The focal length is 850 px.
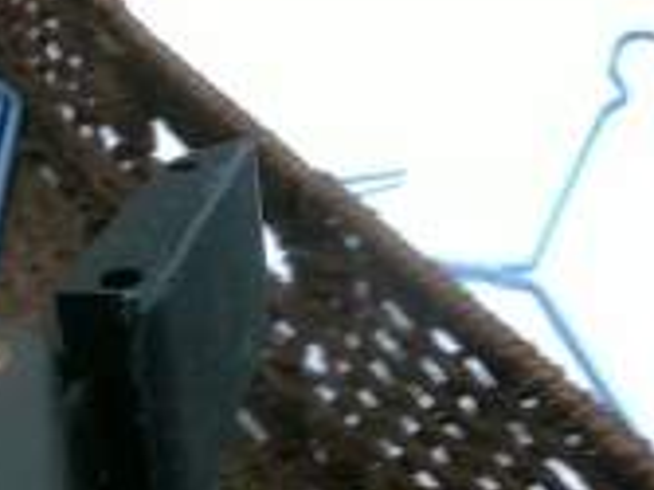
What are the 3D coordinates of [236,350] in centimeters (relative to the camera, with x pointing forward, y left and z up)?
(10.3, 1.0, -1.3)

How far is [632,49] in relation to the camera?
473 millimetres

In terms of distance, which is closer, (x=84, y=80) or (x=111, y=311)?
(x=111, y=311)

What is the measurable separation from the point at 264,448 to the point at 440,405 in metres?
0.097

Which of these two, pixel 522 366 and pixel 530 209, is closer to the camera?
pixel 522 366

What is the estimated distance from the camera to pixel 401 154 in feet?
1.300

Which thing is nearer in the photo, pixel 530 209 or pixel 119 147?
pixel 119 147

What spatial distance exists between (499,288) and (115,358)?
27.7 centimetres

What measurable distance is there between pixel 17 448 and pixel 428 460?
0.159 m

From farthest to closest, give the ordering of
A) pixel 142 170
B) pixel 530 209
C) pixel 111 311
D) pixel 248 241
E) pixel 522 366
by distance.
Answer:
pixel 530 209
pixel 142 170
pixel 522 366
pixel 248 241
pixel 111 311

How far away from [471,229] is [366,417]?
6.06 inches

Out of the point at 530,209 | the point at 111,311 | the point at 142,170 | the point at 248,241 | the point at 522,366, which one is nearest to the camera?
the point at 111,311

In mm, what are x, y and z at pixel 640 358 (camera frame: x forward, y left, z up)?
(320, -123, -44)

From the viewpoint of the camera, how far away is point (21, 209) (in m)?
0.354

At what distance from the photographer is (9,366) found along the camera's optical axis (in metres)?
0.077

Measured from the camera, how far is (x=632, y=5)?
507 mm

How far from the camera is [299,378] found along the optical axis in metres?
0.251

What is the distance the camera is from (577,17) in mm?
493

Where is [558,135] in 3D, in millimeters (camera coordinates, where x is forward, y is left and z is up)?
(414, -115, 54)

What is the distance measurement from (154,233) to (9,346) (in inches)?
0.71

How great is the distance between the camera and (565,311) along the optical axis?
1.100 feet

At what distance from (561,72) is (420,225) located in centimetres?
14.8

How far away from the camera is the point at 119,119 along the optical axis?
0.961ft
